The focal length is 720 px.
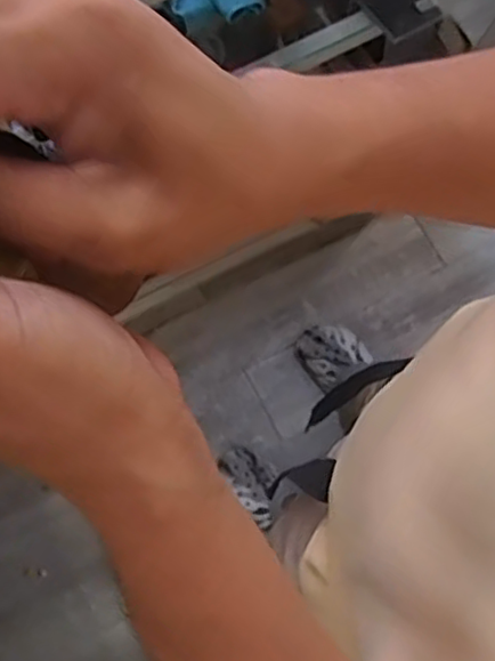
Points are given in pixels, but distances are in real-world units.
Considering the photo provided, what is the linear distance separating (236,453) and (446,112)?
1120 millimetres

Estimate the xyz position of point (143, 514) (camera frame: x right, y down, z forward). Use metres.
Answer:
(-0.032, 0.054, 0.210)

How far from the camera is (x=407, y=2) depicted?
89.4cm

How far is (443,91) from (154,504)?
167 mm

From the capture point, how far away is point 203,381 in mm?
1363

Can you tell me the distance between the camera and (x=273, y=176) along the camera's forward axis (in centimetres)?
21.2

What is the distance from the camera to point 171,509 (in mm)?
213

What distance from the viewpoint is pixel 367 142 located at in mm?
235

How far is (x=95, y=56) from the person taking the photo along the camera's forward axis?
16.6 cm

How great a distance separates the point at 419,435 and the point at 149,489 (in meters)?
0.180

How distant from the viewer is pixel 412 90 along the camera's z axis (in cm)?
24.8

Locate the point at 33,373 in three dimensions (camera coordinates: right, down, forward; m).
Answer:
(-0.055, 0.011, 0.177)

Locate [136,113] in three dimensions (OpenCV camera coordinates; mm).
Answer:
(-28, -54, 172)

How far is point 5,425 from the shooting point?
181 mm

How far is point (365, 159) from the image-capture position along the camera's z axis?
23.5cm
